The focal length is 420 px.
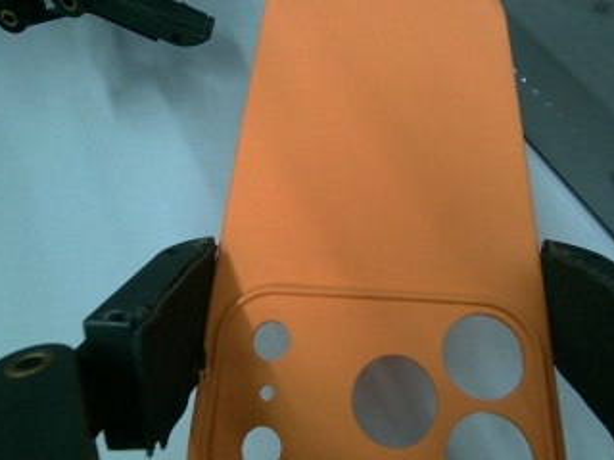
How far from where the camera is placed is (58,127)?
0.629 ft

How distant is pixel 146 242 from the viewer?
165mm

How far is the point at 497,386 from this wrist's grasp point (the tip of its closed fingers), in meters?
0.068

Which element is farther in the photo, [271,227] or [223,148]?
[223,148]

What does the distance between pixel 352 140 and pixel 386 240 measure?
0.084 feet

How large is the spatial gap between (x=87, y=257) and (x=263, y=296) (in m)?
0.111

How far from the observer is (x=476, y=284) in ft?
0.262

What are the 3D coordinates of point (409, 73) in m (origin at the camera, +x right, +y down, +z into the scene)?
(0.026, -0.039, 0.102)

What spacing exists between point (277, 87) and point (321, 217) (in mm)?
37

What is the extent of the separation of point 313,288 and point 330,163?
2.9cm

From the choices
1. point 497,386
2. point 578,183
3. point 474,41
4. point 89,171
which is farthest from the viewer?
point 89,171

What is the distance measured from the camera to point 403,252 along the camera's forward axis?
0.084m

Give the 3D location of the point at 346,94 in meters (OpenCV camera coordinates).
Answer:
(0.010, -0.033, 0.101)

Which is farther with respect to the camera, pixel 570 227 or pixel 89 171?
pixel 89 171

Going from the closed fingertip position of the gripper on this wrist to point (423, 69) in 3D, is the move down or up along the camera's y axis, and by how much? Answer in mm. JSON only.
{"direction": "up", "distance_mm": 46}

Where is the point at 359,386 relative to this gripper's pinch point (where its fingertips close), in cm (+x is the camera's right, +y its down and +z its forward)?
(0.2, 4.5, 2.5)

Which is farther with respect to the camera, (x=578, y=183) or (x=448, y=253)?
(x=578, y=183)

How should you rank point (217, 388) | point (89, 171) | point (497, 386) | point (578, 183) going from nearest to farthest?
point (217, 388)
point (497, 386)
point (578, 183)
point (89, 171)

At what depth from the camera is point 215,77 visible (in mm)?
196

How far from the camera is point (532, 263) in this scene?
81mm

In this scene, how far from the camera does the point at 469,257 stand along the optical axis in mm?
82

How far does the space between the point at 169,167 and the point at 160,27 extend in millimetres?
53

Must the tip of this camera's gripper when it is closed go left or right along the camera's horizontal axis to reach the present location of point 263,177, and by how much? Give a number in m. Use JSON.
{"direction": "left", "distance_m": 0.025}

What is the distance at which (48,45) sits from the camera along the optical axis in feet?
0.698

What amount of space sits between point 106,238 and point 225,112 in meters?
0.073

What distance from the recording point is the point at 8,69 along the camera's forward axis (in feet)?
0.683

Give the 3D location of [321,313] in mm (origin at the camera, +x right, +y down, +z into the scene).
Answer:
(3, 16, 80)
